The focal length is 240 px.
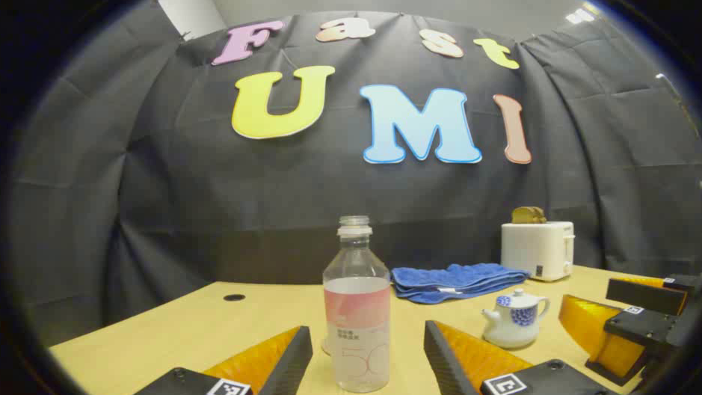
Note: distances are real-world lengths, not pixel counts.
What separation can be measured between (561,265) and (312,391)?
2.123 feet

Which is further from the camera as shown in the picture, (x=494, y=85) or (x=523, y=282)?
(x=494, y=85)

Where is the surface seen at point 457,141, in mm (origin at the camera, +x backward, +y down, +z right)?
(-726, -220, 353)

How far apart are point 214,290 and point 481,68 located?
55.21 inches

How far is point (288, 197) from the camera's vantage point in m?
0.688

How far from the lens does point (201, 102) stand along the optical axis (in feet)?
2.501

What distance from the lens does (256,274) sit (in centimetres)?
64.8

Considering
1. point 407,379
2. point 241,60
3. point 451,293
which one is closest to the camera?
point 407,379

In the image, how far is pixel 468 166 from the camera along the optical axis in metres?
0.712

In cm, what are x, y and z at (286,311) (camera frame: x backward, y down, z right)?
(-44.4, 27.3, -14.2)

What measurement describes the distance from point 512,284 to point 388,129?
629mm

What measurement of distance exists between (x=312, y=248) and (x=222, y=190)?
363mm

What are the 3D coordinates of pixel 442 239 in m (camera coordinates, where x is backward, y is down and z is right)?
(-0.668, 0.137, 0.274)

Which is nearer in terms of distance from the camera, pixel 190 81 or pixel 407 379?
pixel 407 379

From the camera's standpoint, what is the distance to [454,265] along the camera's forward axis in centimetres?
61.8

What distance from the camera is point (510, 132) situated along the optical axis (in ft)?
2.440

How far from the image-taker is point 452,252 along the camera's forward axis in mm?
661

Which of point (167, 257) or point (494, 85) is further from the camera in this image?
point (494, 85)

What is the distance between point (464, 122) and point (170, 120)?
1.163 metres

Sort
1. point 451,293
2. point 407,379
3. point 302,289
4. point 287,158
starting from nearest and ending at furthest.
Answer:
1. point 407,379
2. point 451,293
3. point 302,289
4. point 287,158

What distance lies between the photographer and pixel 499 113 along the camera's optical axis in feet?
2.492

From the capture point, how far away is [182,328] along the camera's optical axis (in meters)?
0.295

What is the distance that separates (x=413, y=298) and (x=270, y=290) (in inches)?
15.70
